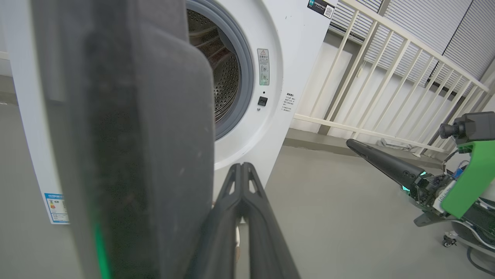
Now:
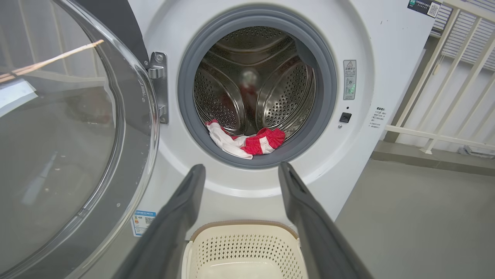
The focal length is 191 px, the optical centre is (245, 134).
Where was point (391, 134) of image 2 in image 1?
[323, 127]
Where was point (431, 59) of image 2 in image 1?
[354, 62]
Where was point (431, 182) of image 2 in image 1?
[352, 168]
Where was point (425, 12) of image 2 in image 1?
[322, 13]
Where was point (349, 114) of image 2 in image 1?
[266, 99]
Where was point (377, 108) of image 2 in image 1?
[287, 94]
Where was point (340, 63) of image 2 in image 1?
[254, 51]
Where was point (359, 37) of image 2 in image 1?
[269, 29]
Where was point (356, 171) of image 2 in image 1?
[274, 149]
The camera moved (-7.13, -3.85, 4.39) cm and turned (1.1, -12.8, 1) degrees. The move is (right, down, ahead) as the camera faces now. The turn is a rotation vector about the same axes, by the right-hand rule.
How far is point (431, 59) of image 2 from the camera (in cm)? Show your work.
In image 1: (354, 62)
Lens distortion: too large to triangulate
Depth ~ 99.8 cm
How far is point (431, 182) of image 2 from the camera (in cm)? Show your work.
In image 1: (352, 168)
Lens distortion: too large to triangulate
Depth ~ 107.8 cm
